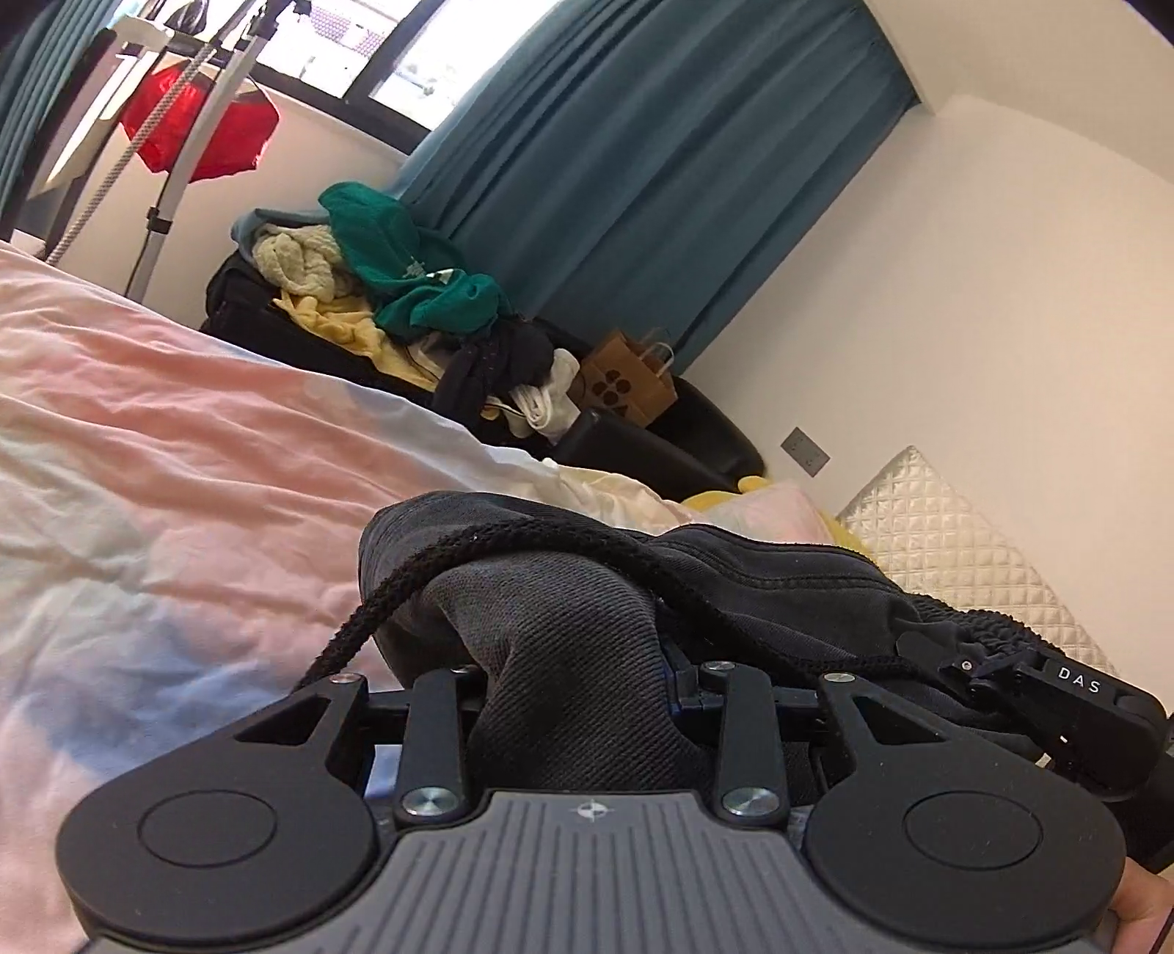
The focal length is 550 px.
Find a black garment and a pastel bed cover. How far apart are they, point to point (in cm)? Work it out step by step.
Black garment: at (507, 356), depth ≈ 130.5 cm
Pastel bed cover: at (189, 492), depth ≈ 32.6 cm
Difference in the image plane ≈ 37.7 cm
Depth difference = 130.5 − 32.6 = 97.9 cm
Distance = √(difference in the image plane² + depth difference²) = √(37.7² + 97.9²) = 104.9 cm
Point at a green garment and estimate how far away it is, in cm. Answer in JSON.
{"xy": [417, 282], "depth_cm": 120.8}
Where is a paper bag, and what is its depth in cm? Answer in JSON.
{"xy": [625, 376], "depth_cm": 173.7}
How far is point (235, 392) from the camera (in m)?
0.42
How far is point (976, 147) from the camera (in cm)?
135.2
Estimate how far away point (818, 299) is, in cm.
178.6
